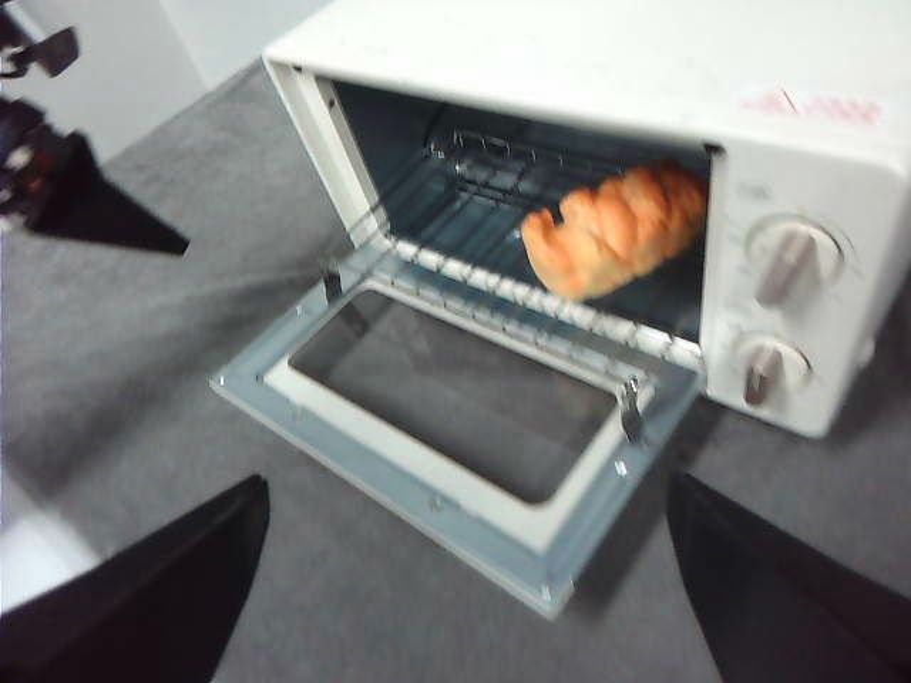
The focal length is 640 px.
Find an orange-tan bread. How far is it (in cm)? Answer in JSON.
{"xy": [644, 216], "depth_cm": 35.2}
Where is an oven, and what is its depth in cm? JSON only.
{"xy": [501, 409], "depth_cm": 44.3}
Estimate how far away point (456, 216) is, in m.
0.534
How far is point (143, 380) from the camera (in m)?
0.536
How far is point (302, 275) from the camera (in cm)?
58.3
